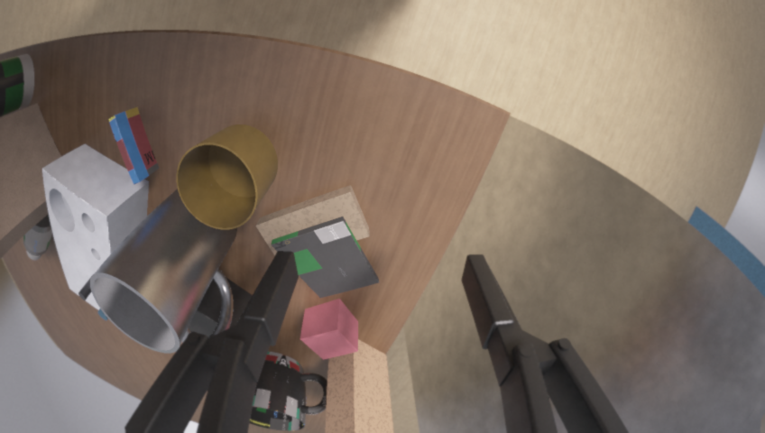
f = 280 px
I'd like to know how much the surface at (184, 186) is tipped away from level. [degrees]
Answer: 90
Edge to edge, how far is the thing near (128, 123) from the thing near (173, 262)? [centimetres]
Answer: 2.3
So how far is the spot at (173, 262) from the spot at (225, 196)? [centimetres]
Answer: 6.8
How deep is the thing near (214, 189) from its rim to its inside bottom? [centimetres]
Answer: 4.0
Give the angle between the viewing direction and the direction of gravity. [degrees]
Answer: 31
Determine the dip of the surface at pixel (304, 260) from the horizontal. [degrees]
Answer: 13
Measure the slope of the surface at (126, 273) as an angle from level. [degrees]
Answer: 90
